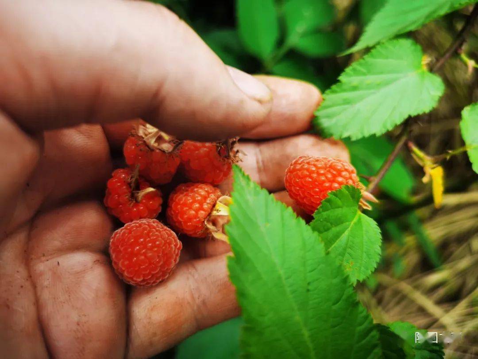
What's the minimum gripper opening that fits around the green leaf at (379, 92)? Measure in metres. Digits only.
0.022

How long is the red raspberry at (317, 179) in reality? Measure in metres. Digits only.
0.020

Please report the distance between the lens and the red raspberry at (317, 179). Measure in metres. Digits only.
0.149

